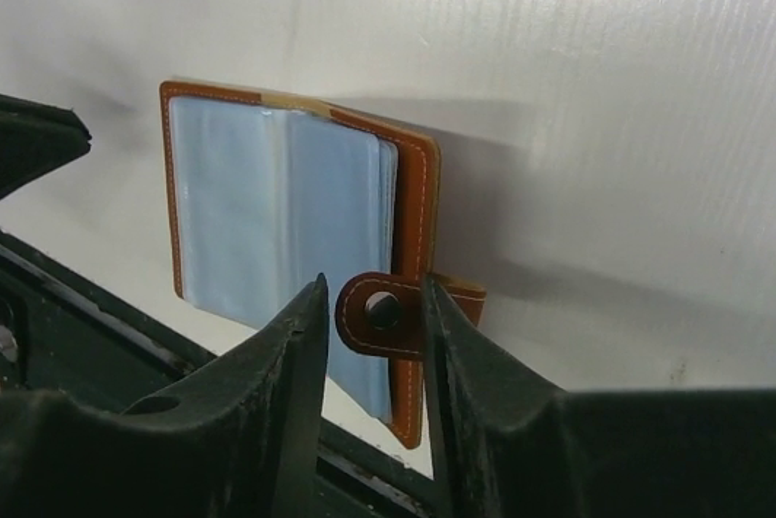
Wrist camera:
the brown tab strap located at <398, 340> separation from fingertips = 1.3 centimetres.
